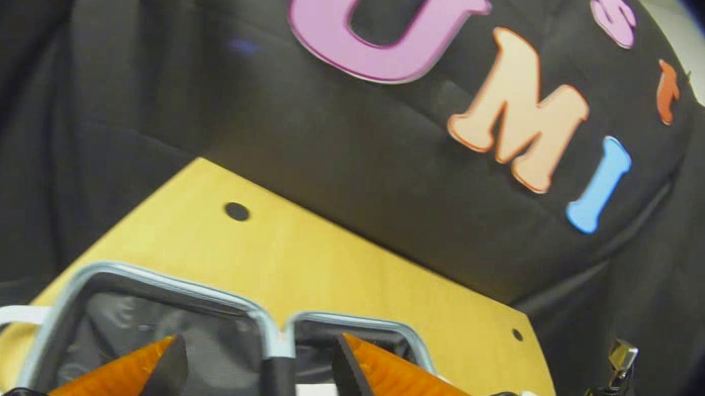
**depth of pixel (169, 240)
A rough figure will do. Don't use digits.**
four hundred thirty millimetres

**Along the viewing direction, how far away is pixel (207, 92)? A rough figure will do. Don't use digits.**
five hundred eighty-one millimetres

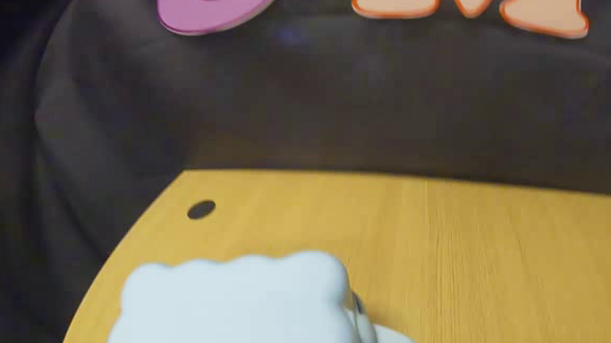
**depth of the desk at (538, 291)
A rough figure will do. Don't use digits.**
three hundred twenty millimetres

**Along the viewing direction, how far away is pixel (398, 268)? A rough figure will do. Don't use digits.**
four hundred nine millimetres

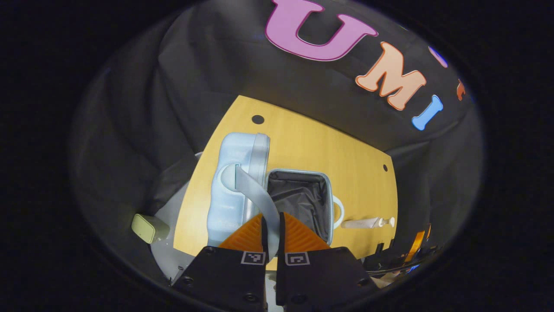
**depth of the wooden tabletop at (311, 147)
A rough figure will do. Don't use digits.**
five hundred ninety-five millimetres

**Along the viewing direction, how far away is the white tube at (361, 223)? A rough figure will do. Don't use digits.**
three hundred eighty-two millimetres

